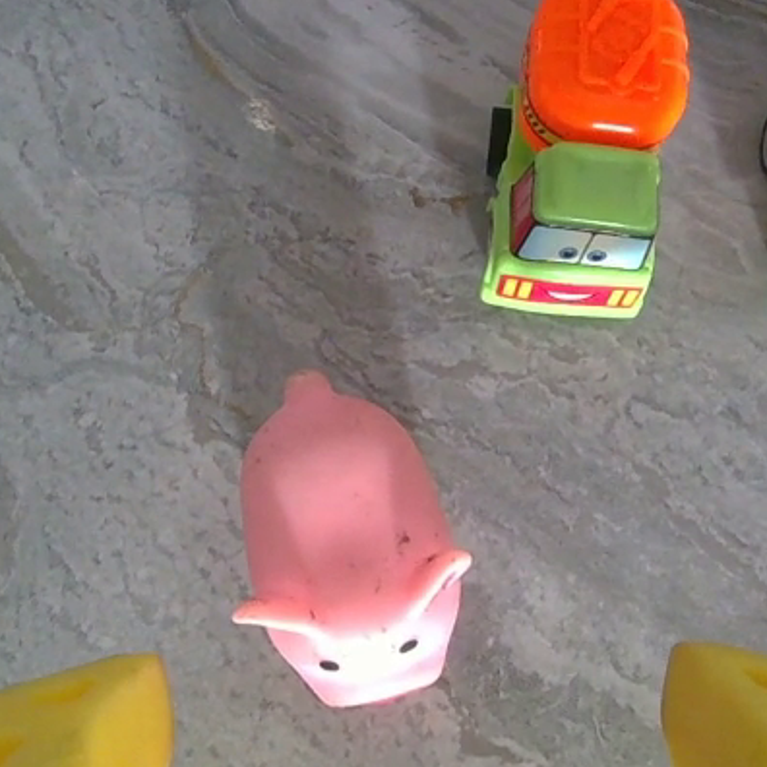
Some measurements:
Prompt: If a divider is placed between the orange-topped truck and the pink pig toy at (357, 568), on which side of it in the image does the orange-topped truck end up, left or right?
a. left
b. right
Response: b

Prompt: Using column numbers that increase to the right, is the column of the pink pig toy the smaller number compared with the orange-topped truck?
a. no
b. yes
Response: b

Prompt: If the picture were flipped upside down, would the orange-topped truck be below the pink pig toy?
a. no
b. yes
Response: b

